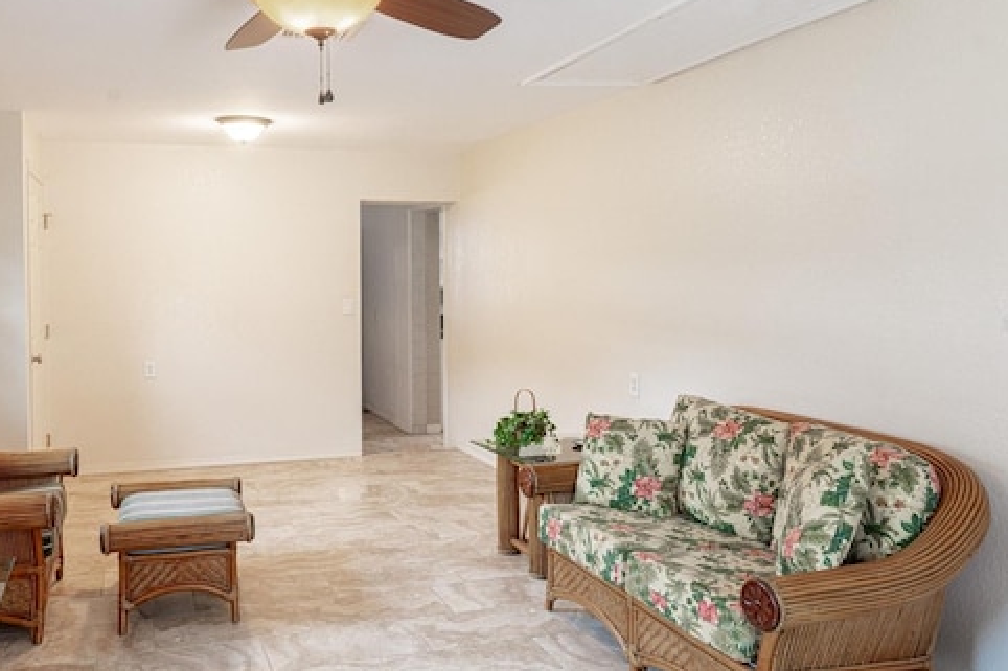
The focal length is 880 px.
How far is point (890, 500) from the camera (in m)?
2.68
